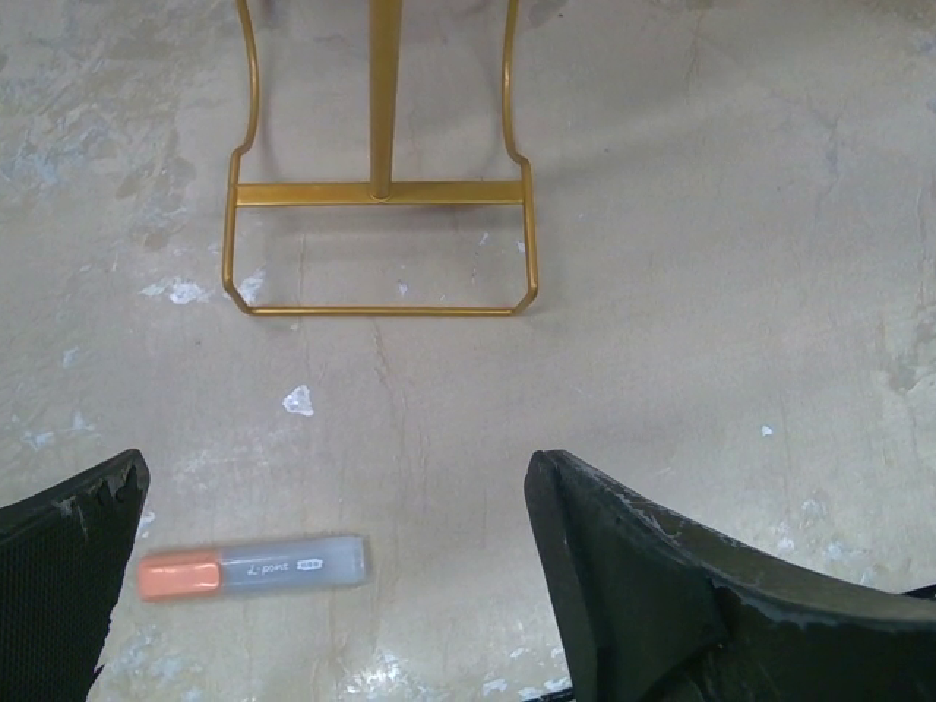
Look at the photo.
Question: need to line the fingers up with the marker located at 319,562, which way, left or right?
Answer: left

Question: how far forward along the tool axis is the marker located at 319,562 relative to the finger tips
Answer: about 57 mm

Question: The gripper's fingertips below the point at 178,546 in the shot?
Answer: no

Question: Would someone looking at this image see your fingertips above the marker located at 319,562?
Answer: yes

